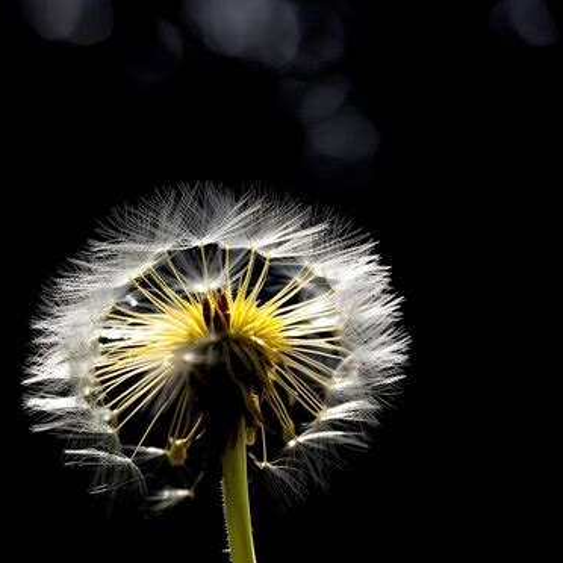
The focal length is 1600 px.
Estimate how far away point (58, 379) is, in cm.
19.3
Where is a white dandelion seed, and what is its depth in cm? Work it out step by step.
Location: (217, 342)
Edges: (26, 379), (398, 312)
Size in pixels = √((398 − 26)² + (379 − 312)²) = 378 px
Real size ≈ 4.6 cm
Depth = focal length × real size ÷ size in pixels = 1600 × 4.6 ÷ 378 = 19.5 cm
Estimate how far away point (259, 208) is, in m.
0.204
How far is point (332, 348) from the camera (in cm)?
19.9
